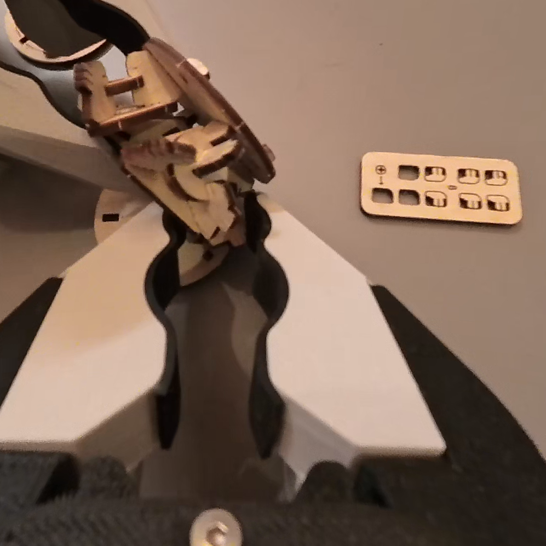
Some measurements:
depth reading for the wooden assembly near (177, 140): 9.9 centimetres
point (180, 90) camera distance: 10.6 centimetres
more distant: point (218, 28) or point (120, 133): point (218, 28)
